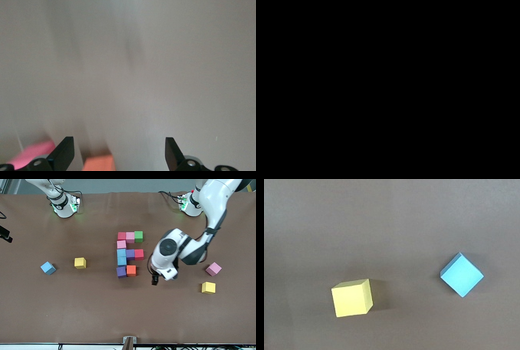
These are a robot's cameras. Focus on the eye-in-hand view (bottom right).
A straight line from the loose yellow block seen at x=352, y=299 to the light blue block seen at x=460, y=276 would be 8.6 in long.
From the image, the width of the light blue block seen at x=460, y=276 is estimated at 2.6 in.
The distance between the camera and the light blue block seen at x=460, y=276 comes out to 22.8 in.
